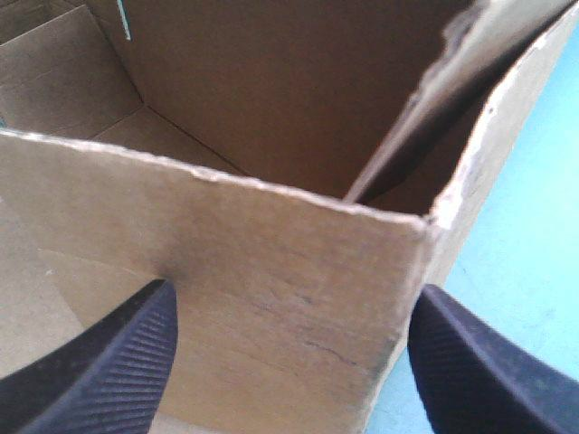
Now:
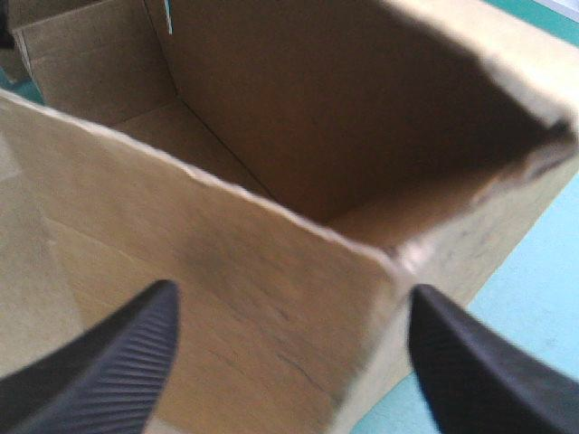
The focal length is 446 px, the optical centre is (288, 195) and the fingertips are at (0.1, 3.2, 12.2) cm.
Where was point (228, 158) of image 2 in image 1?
[205, 153]
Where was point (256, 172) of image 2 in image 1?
[236, 161]
